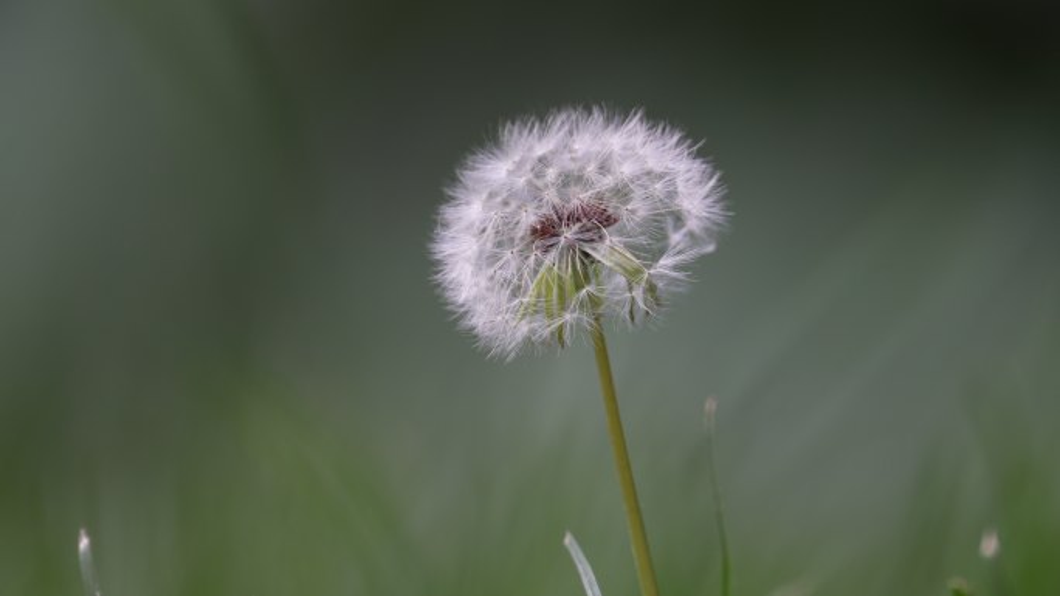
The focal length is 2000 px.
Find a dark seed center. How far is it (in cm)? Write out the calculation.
Pixel: (572, 223)
Edge pixels: (530, 232), (617, 215)
Size in the image = √((617 - 530)² + (232 - 215)²) = 89 px
Actual size ≈ 1.2 cm
Distance = focal length × actual size / size in the image = 2000 × 1.2 / 89 = 27.0 cm
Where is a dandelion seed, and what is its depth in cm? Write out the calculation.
Pixel: (574, 226)
Edge pixels: (440, 285), (710, 167)
Size in the image = √((710 - 440)² + (285 - 167)²) = 295 px
Actual size ≈ 4.1 cm
Distance = focal length × actual size / size in the image = 2000 × 4.1 / 295 = 27.8 cm
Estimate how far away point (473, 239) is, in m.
0.289
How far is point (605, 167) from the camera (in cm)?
28.6
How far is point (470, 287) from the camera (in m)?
0.281
